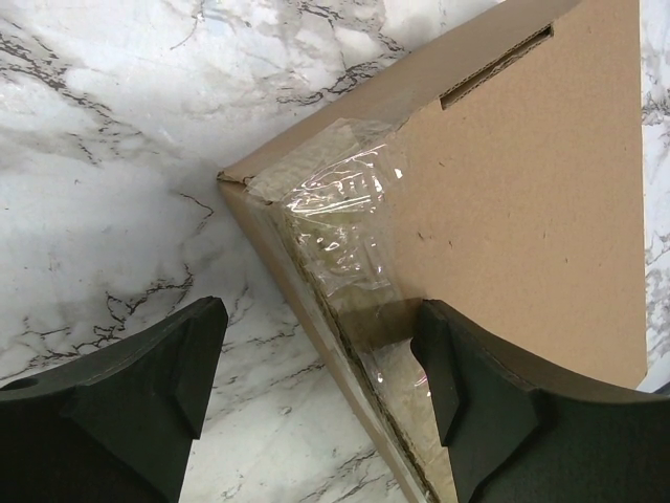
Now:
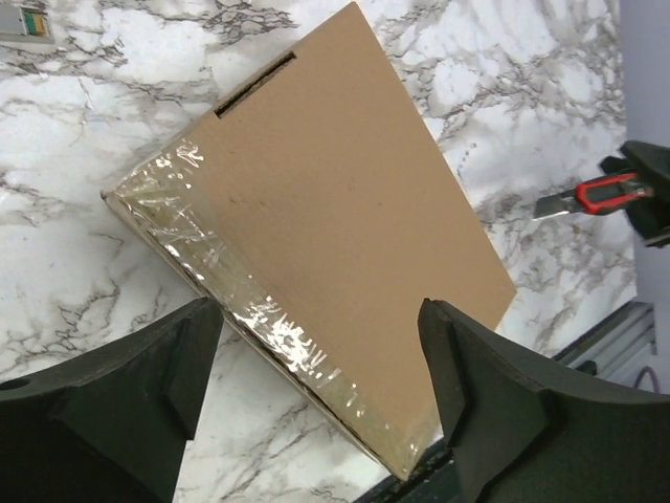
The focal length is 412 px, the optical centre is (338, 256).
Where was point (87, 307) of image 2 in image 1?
[144, 298]
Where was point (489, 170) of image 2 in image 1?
hidden
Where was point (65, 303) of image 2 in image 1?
[115, 288]
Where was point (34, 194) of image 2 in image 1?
[103, 113]
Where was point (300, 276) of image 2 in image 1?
hidden
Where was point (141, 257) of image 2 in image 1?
[231, 239]
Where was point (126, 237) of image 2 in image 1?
[218, 207]
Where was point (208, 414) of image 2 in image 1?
[264, 455]
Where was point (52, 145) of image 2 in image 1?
[146, 41]
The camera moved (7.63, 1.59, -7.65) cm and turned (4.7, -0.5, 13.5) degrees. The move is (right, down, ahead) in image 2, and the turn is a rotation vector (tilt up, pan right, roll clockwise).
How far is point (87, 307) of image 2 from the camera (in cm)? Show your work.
In image 1: (144, 298)
Lens distortion: small
With the camera's turn undone = (144, 298) rotated by (-4.7, 0.5, -13.5) degrees = (165, 377)
Parallax in x = 165 - 87 = 78 px
Pixels from centre = 165 - 338 = -173 px
Depth = (focal length × move right - pixels from centre × move ahead) / parallax = (412 × 7.63 - (-173) × (-7.65)) / 78 = (3143.56 - 1323.45) / 78 = 1820.11 / 78 = 23.3 cm
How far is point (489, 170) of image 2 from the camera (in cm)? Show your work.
In image 1: hidden, so can't triangulate
Depth by eye ≈ 42.6 cm
